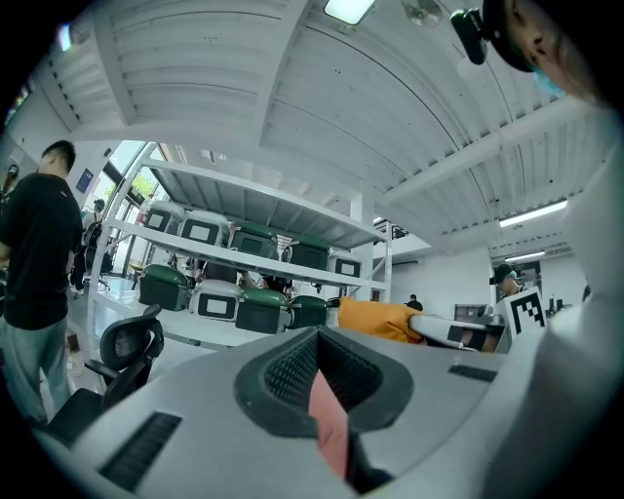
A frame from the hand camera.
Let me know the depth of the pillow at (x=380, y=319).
~19 centimetres

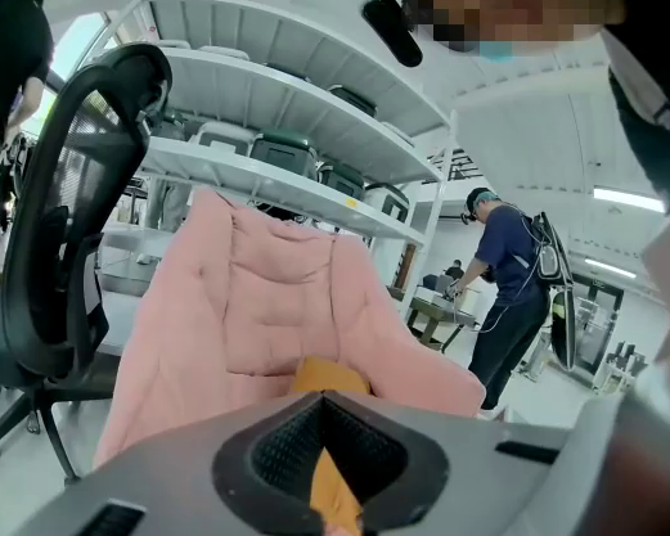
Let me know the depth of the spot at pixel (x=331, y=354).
~54 centimetres

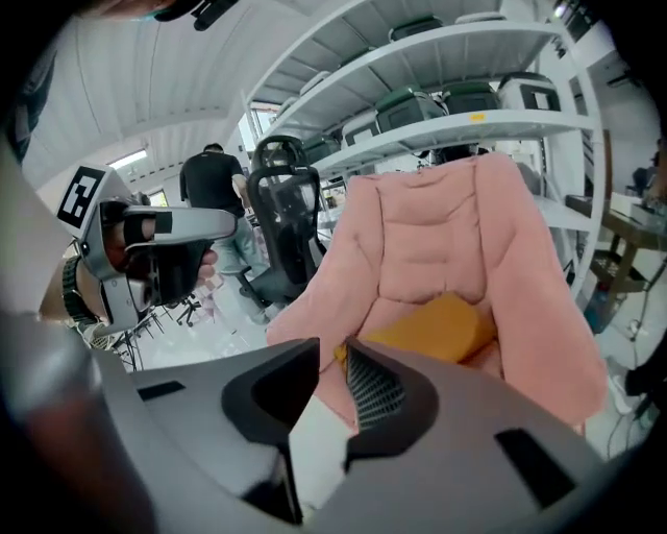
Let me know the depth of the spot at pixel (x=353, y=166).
~124 centimetres

